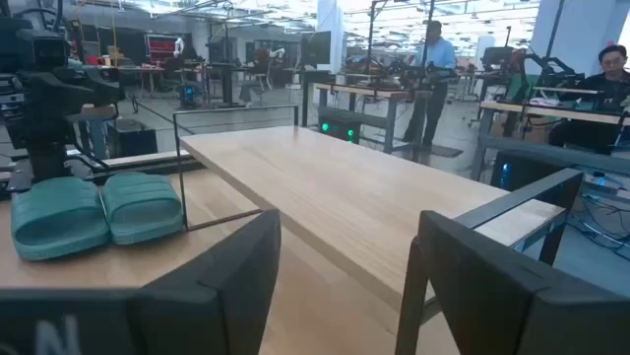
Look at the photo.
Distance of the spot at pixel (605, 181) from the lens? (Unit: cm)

About 234.9 centimeters

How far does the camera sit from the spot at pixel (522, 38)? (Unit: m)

About 3.510 meters

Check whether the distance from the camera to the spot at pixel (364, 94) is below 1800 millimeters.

No

